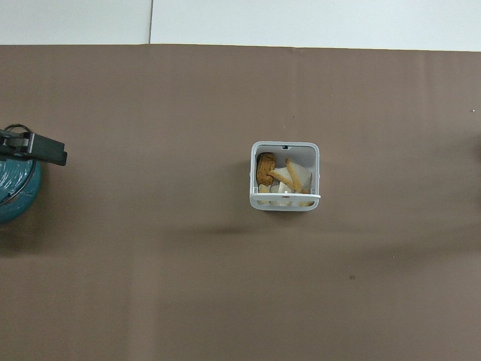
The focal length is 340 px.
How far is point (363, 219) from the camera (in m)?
0.871
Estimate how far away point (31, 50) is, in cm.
93.1
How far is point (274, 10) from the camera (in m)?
0.952
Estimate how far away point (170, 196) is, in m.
0.872
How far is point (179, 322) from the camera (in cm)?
82.6
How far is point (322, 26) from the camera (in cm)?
94.2
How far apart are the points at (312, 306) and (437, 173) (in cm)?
46.3
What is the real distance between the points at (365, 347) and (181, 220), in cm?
54.5
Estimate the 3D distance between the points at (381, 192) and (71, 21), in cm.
95.5
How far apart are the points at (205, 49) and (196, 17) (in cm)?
10.0
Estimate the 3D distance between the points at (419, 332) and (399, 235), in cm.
23.6
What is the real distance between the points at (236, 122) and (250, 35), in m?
0.249
